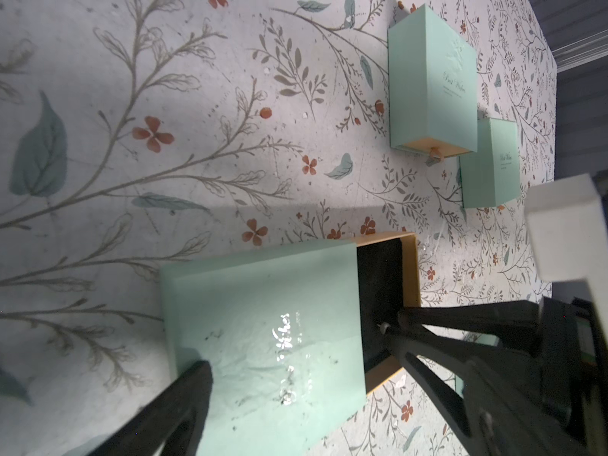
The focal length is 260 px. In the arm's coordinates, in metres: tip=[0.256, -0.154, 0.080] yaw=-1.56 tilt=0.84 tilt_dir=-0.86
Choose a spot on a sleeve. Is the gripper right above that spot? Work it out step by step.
Sleeve: pixel (263, 331)
Spot straight below the gripper: (297, 350)
Error right in the image: about -0.017 m
Error up in the image: about 0.011 m
Image right, in the arm's axes = (cos(yaw), sin(yaw)) = (cos(-1.56), sin(-1.56)) = (0.011, -1.000)
Image up, in the arm's axes = (-sin(yaw), cos(yaw)) = (1.000, 0.011)
Move = error right * image right + error up * image up = -0.017 * (0.011, -1.000) + 0.011 * (1.000, 0.011) = (0.011, 0.017) m
Goal = tip + move = (0.256, -0.154) + (0.011, 0.017) = (0.267, -0.137) m
Length of the move = sqrt(0.011^2 + 0.017^2) = 0.02025 m
Lined up (within 0.02 m)? 0.02025 >= 0.02, so no
